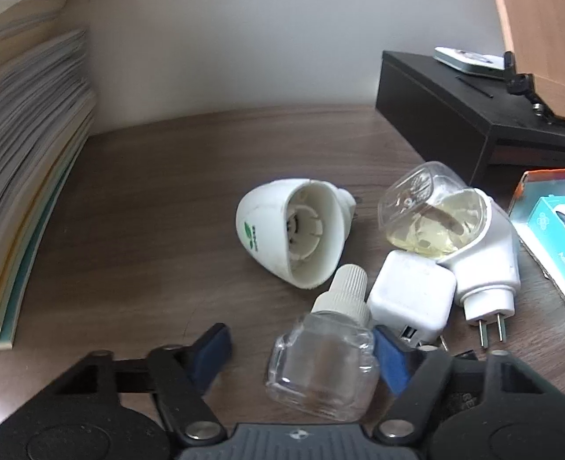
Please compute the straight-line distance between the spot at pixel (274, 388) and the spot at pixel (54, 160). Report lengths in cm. 26.3 cm.
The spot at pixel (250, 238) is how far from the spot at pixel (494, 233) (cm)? 12.6 cm.
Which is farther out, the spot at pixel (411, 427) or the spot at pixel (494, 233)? The spot at pixel (494, 233).
